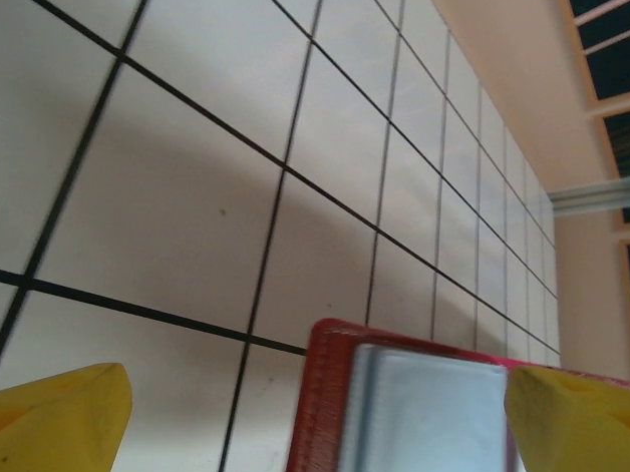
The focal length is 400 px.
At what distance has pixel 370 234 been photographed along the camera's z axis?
294mm

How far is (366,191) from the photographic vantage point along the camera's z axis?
29.6 cm

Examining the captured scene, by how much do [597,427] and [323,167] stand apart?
214 millimetres

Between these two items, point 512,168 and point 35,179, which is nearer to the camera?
point 35,179

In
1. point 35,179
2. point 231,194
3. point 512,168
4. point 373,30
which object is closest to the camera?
point 35,179

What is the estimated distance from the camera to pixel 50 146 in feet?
0.471

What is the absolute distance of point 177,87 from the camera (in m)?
0.187

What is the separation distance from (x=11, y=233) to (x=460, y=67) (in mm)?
498

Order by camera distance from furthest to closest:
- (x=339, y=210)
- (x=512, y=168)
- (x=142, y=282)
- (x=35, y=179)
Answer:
1. (x=512, y=168)
2. (x=339, y=210)
3. (x=142, y=282)
4. (x=35, y=179)

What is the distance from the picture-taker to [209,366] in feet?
0.594

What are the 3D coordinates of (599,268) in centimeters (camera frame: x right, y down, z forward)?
(54.7, 6.2, 75.9)

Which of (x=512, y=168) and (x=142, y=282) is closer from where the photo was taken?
(x=142, y=282)

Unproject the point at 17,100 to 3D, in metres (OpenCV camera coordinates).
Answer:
(-0.105, -0.048, 0.138)

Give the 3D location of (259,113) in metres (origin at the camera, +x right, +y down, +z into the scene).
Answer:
(-0.031, -0.069, 0.224)

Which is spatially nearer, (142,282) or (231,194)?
(142,282)

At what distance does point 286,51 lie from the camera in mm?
248

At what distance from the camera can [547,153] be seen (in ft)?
2.330

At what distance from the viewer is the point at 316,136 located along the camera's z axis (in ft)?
0.853

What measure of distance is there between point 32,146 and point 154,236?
54 millimetres

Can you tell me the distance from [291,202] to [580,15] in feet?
1.564

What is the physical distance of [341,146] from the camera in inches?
11.02

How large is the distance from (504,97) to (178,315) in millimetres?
588

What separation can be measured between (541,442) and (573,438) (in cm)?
1.1
